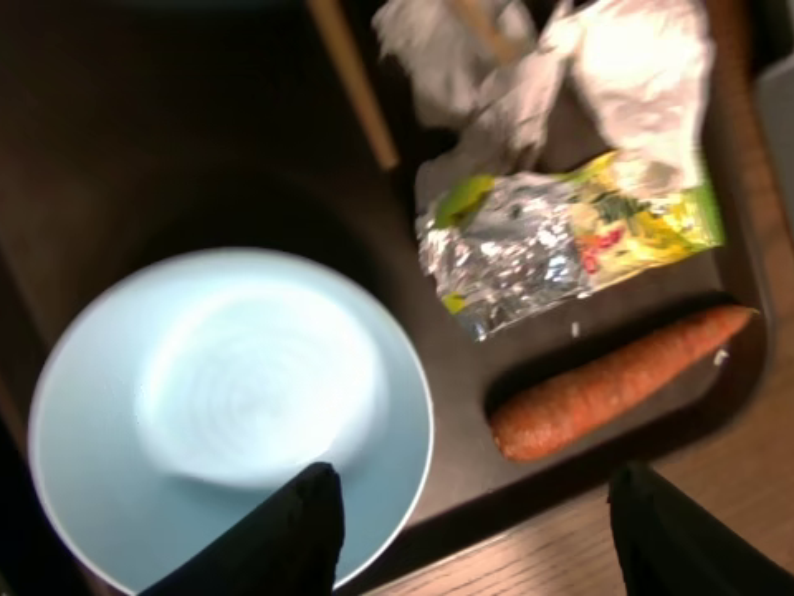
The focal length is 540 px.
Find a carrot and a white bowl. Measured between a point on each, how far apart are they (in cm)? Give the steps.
Carrot: pixel (561, 408), depth ≈ 21.4 cm
White bowl: pixel (234, 373), depth ≈ 20.9 cm
Gap in the image plane ≈ 12.9 cm
Depth gap = 21.4 - 20.9 = 0.5 cm
Distance = sqrt(gap in the image plane^2 + depth gap^2) = sqrt(12.9^2 + 0.5^2) = 12.9 cm
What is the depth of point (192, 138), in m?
0.20
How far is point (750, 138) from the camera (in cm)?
25.4
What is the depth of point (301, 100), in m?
0.21
